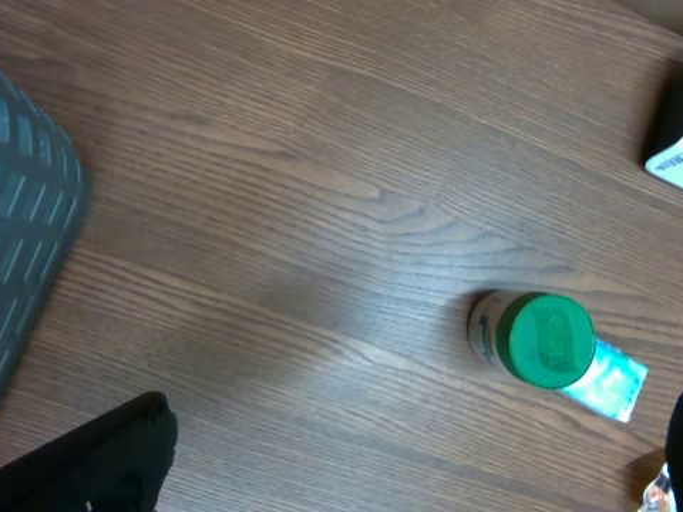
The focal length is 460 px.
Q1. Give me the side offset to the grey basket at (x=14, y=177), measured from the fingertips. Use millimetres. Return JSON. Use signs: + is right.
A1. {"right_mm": -187}

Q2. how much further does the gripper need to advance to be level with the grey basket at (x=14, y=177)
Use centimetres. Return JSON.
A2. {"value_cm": 14.6}

